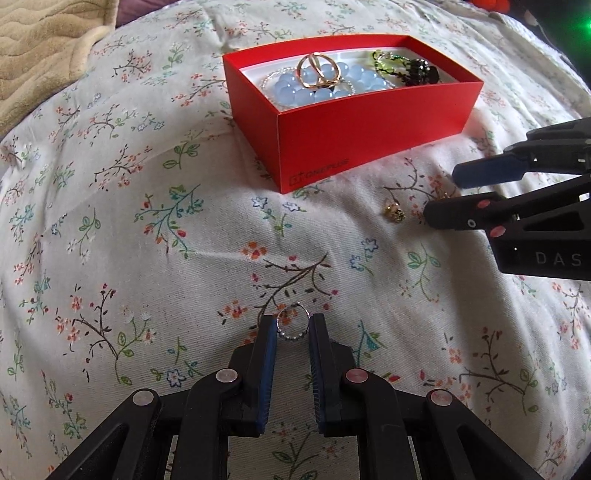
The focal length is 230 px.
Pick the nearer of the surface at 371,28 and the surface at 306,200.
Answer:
The surface at 306,200
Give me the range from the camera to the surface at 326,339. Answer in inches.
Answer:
Roughly 3.7 inches
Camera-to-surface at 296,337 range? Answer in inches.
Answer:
Roughly 4.8 inches
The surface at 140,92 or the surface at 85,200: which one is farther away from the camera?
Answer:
The surface at 140,92
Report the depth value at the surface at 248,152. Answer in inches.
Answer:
Roughly 6.9 inches
